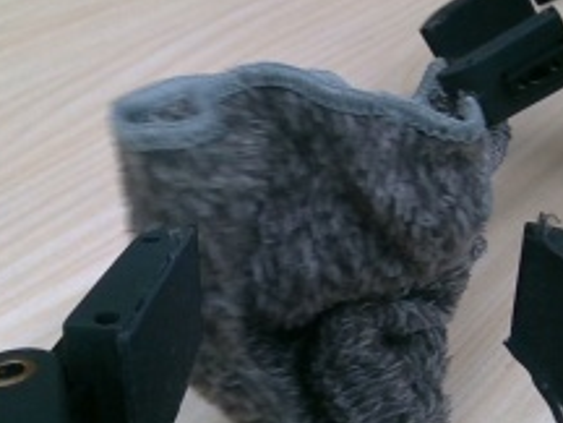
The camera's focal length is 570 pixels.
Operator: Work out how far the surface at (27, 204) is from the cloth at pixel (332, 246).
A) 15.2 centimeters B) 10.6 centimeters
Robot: A
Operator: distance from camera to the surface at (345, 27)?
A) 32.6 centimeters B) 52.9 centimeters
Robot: A
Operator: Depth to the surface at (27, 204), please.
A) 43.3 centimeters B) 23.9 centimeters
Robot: B
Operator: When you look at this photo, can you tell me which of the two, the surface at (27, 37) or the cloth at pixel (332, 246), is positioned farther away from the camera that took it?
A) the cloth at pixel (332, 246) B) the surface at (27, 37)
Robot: B
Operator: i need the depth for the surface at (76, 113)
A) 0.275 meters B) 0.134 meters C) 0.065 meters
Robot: A
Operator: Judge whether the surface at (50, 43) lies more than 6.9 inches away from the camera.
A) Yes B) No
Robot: A
